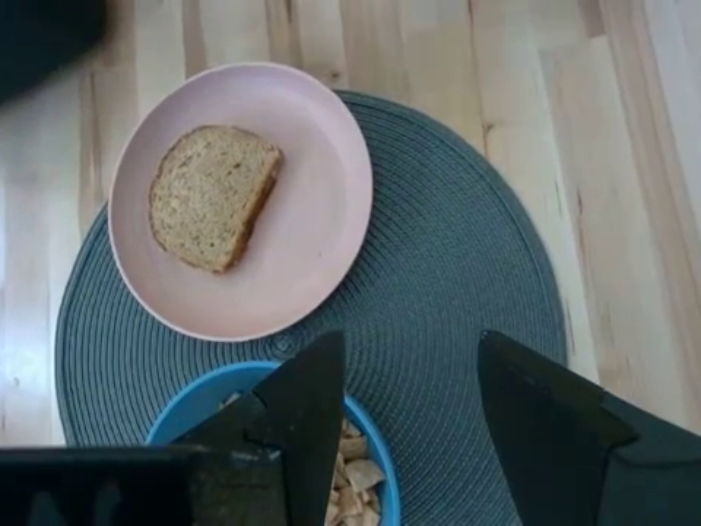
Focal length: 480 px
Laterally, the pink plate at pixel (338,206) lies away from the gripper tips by 3.3 cm to the left.
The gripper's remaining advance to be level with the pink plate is 22.5 cm.
